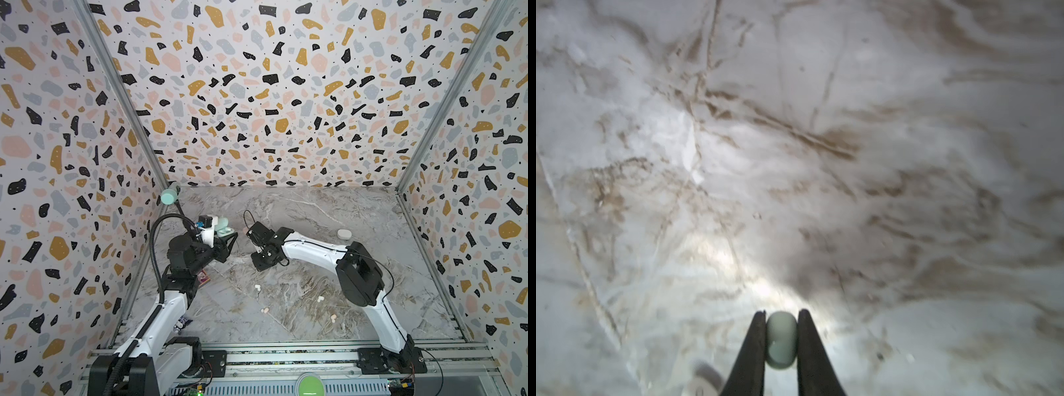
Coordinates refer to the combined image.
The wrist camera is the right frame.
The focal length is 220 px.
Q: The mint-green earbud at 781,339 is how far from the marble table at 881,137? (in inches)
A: 3.5 in
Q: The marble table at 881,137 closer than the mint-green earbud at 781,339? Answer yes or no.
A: No
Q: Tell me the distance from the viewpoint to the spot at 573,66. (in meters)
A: 0.108 m
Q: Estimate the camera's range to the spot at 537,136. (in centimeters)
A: 11.5 cm
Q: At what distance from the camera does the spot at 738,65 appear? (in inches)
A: 4.1 in
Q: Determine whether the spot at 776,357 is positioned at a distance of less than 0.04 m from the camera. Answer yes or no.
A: No
